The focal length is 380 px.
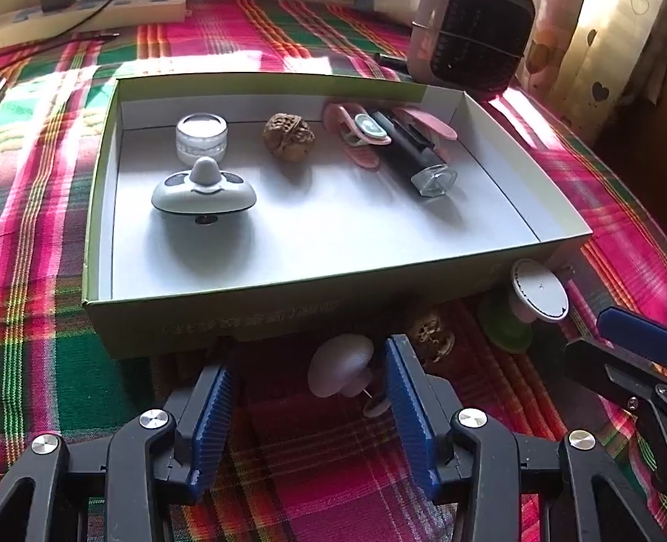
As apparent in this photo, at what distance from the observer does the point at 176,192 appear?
0.138 meters

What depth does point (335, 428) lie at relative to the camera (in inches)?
4.90

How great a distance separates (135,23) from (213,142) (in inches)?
10.61

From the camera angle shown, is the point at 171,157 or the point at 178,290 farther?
the point at 171,157

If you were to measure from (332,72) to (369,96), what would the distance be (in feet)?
0.312

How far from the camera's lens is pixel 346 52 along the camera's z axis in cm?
34.7

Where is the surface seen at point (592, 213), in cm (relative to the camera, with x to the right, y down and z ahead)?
(22.8, -4.6, 27.5)

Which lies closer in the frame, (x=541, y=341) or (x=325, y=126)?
(x=541, y=341)

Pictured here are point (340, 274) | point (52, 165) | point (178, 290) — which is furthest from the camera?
point (52, 165)

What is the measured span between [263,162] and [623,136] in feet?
3.436

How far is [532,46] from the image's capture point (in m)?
0.424

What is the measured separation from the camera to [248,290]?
0.347 ft

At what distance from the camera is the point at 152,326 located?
0.105 meters

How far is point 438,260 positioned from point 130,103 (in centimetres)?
17.9

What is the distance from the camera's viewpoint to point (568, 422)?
146 millimetres

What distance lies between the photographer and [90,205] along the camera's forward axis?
0.106m

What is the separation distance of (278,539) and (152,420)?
59 mm

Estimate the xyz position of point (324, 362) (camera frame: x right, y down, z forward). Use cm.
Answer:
(-0.3, 3.0, 12.1)

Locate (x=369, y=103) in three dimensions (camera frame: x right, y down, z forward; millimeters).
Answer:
(25, -110, 234)

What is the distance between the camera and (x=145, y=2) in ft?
0.950

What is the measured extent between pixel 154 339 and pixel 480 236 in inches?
6.86

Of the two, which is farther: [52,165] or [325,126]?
[325,126]

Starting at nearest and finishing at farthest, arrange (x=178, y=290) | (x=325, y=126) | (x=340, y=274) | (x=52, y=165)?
(x=340, y=274) → (x=178, y=290) → (x=52, y=165) → (x=325, y=126)
